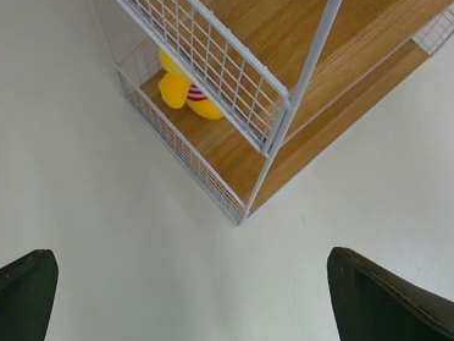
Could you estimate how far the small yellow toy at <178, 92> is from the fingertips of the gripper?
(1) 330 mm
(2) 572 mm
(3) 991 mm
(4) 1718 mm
(1) 330 mm
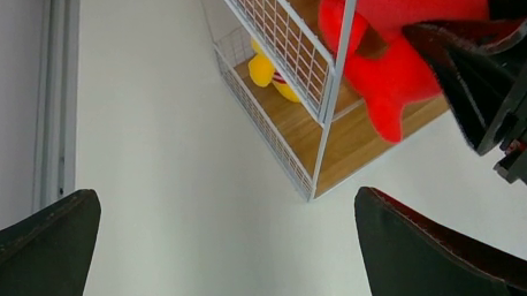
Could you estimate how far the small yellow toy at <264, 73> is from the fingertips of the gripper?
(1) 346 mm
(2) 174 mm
(1) 346 mm
